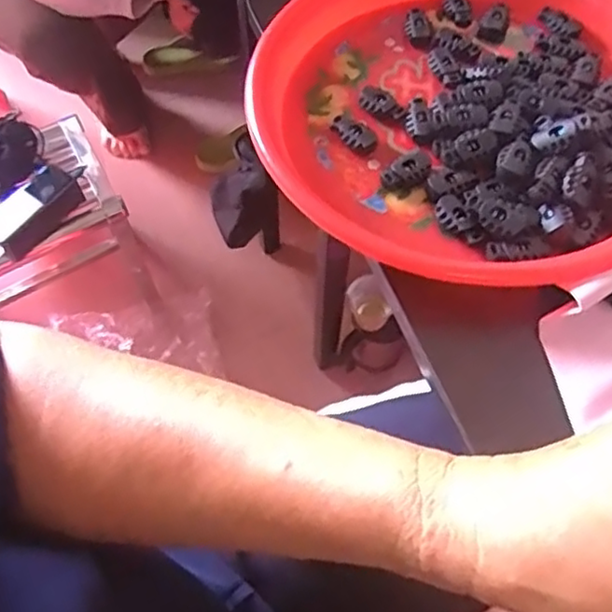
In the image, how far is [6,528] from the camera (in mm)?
268

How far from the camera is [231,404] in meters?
0.280

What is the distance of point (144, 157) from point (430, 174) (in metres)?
1.089

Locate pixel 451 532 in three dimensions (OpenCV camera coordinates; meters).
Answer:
(0.048, 0.074, 0.234)

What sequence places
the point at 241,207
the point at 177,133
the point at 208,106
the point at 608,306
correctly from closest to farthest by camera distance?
the point at 608,306
the point at 241,207
the point at 177,133
the point at 208,106

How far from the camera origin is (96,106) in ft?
3.932

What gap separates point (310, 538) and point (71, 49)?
3.471ft

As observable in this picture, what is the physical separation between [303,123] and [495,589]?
0.249m

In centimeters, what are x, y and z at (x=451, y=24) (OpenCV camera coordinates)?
(9.2, -17.7, 39.5)

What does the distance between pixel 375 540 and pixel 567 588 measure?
6.3 centimetres

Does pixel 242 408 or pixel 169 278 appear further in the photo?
pixel 169 278

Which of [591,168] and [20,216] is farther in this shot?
[20,216]

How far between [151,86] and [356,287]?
79.9 cm

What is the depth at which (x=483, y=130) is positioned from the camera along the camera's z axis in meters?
0.339

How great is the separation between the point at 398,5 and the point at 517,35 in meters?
0.078

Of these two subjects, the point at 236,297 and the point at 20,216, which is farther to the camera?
the point at 236,297

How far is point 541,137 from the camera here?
0.332 m

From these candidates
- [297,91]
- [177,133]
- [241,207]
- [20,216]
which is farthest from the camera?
[177,133]

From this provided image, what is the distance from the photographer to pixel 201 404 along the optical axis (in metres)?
0.282

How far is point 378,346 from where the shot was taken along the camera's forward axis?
3.191ft

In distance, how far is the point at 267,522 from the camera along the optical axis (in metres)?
0.266

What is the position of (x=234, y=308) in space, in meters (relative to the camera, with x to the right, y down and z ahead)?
(-0.128, 0.002, 1.155)

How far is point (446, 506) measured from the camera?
239 millimetres
